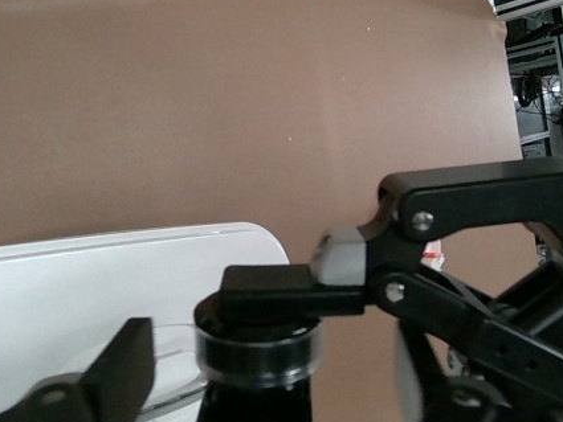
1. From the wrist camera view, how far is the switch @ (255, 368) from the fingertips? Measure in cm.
Roughly 2.8 cm
